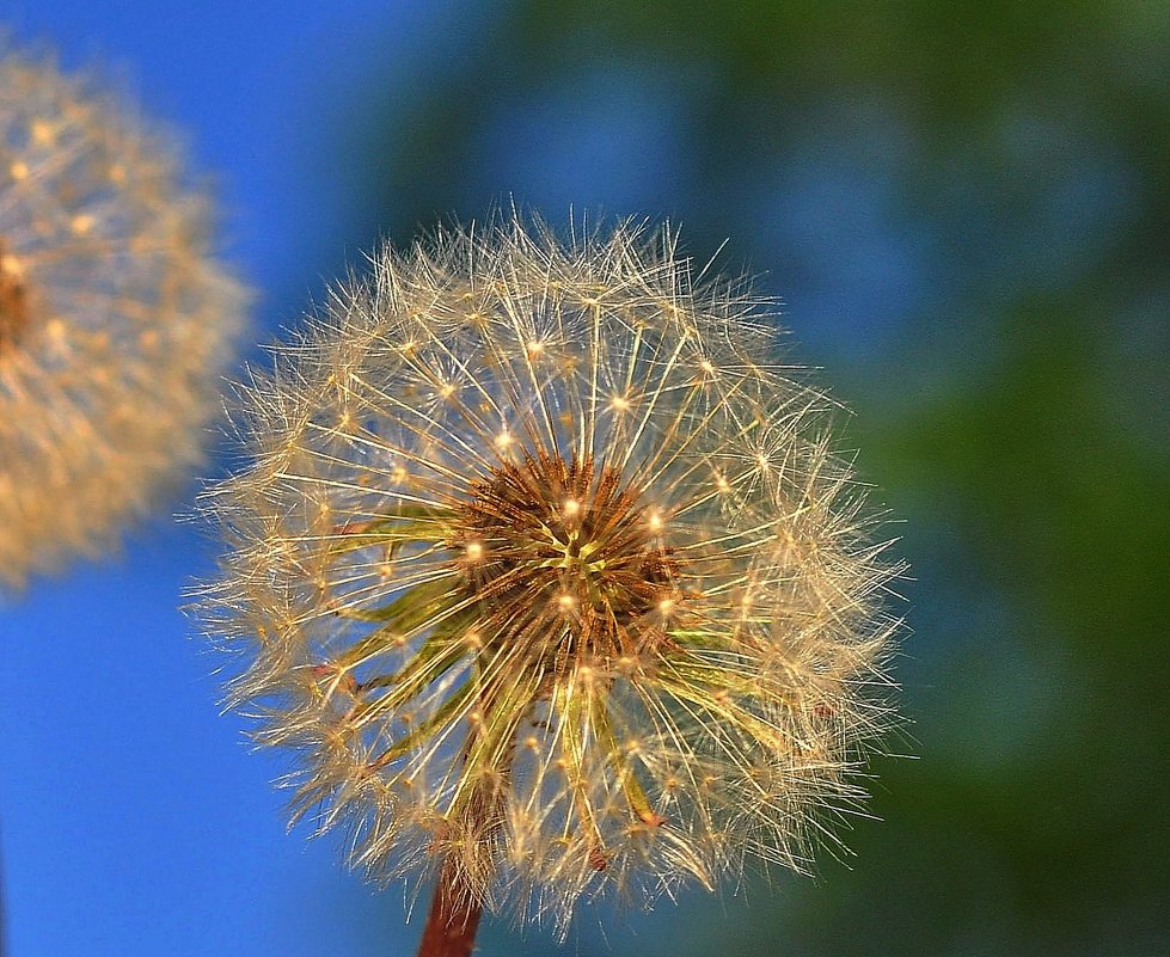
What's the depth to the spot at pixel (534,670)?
10.7 centimeters
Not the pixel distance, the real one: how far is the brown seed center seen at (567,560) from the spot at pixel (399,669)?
1.2 centimeters
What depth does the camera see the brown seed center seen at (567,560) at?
10.9 centimeters
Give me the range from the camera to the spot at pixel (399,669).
10.8 centimeters
